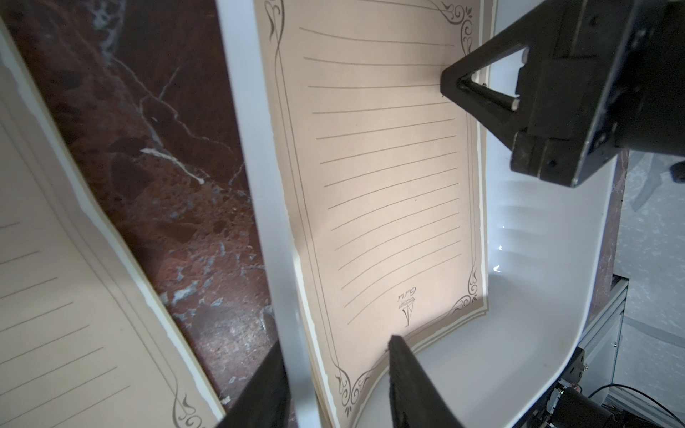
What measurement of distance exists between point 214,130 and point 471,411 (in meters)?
0.240

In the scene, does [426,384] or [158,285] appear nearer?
[426,384]

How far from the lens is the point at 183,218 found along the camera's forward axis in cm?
11.8

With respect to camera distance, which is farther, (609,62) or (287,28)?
(287,28)

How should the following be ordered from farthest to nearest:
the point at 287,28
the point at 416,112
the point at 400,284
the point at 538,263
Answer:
the point at 538,263
the point at 400,284
the point at 416,112
the point at 287,28

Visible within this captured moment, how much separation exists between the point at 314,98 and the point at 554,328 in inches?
10.42

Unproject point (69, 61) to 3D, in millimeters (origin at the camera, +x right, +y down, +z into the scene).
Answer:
(-105, -55, 92)

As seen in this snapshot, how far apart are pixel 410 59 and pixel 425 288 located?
0.535 ft

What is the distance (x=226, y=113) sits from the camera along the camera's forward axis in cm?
11.9

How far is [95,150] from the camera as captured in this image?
0.100 m

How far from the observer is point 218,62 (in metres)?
0.114

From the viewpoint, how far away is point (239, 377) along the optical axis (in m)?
0.146

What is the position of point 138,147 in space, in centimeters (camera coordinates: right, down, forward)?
(-9.0, -2.7, 10.6)

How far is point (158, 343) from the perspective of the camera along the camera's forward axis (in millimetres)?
122

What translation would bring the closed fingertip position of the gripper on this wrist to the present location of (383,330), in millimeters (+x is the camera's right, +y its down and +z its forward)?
(34, 37, 94)

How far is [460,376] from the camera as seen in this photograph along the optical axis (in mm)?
194

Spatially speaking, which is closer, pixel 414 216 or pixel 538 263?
pixel 414 216

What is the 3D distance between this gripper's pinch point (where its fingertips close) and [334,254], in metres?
0.065

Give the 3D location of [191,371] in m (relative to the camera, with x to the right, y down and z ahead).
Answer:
(-0.081, 0.081, 0.131)

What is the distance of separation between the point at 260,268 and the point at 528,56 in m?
0.169

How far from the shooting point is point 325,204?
0.480ft

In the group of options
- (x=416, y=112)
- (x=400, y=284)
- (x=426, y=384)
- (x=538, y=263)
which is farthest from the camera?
(x=538, y=263)

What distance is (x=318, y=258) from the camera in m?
0.150

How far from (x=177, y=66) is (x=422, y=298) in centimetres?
21.5

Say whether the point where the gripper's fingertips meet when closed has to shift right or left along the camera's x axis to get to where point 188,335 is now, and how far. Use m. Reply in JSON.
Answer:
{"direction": "left", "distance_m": 0.082}

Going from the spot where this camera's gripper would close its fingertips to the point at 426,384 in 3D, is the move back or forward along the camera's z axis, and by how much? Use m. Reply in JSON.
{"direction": "back", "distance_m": 0.027}
